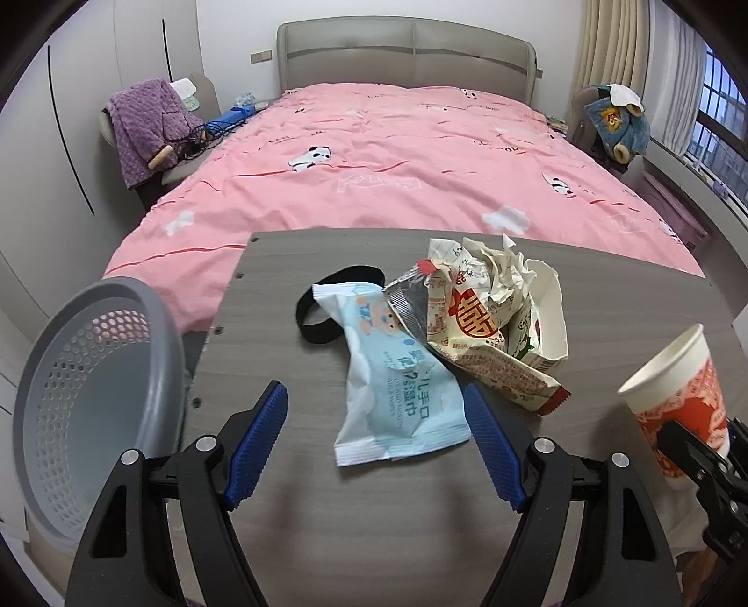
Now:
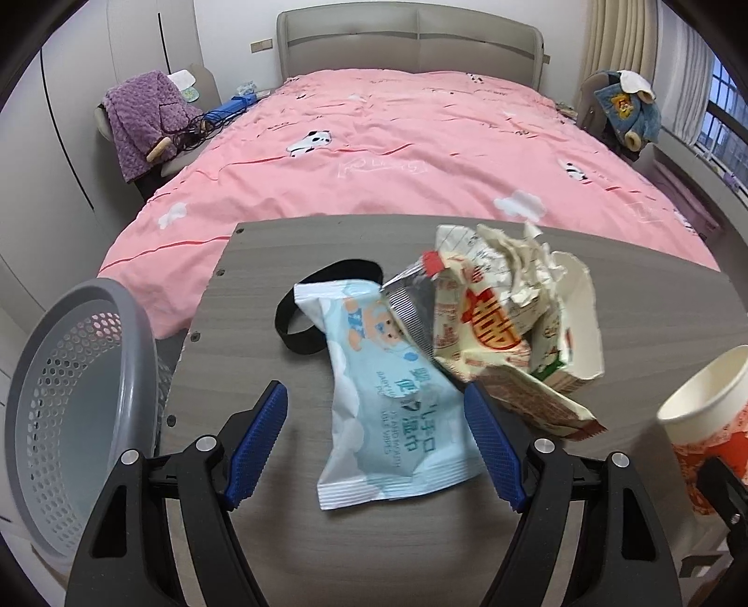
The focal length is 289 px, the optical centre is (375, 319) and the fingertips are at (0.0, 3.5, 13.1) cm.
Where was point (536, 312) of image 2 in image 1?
[511, 309]
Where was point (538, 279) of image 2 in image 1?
[513, 282]
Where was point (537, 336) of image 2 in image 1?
[513, 329]
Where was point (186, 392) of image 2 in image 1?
[211, 378]
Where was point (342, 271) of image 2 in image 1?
[351, 275]
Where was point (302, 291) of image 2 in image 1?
[319, 289]
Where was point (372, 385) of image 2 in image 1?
[380, 360]
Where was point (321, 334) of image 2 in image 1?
[336, 323]
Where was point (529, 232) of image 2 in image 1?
[506, 243]
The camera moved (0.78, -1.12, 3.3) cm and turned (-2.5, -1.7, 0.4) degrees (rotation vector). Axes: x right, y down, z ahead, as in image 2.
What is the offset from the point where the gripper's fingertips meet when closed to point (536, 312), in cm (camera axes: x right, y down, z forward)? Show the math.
In image 1: (511, 309)
Lens distortion: significant, but it mostly cancels in the depth
Corrected for the turn = (511, 309) rotated by (2.5, 1.7, -0.4) degrees = (522, 295)
Shift in y = 295 − 312 = -17 px
Pixels from centre = 295 − 319 = -24 px
Depth = (focal length × move down − pixels from centre × move ahead) ÷ shift = (289 × (-1.12) − (-24) × 3.3) ÷ (-17) = (-323.68 − (-79.2)) ÷ (-17) = -244.48 ÷ (-17) = 14.4 cm
Right of the camera ≈ 9.0 cm
Down from the camera ≈ -0.4 cm
From the fingertips = (right, down, depth) − fingertips = (9.0, -0.4, 14.4) − (0.0, 3.5, 13.1) = (9.0, -3.9, 1.3) cm
Between the fingers? no
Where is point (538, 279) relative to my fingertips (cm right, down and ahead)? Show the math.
In image 1: (513, 282)
Lens distortion: too large to triangulate
Estimated depth ≈ 13.6 cm
Right of the camera ≈ 8.7 cm
Down from the camera ≈ -2.1 cm
From the fingertips = (right, down, depth) − fingertips = (8.7, -2.1, 13.6) − (0.0, 3.5, 13.1) = (8.7, -5.6, 0.5) cm
Between the fingers? no
